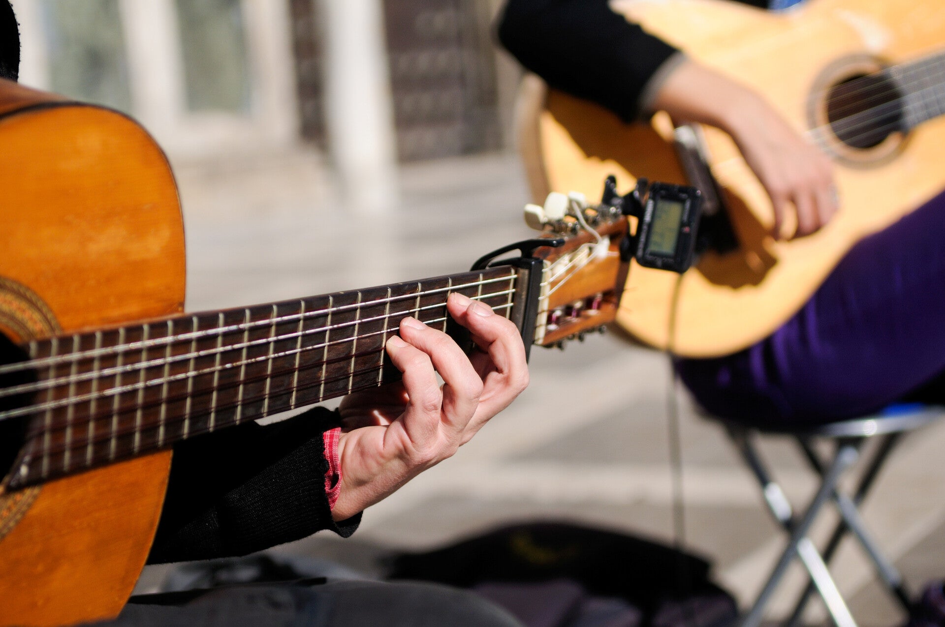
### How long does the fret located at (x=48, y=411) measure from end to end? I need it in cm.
6.3cm

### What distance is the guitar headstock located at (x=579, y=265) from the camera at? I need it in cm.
78.4cm

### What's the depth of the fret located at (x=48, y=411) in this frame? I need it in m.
0.604m

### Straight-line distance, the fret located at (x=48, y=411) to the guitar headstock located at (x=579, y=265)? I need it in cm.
31.8cm

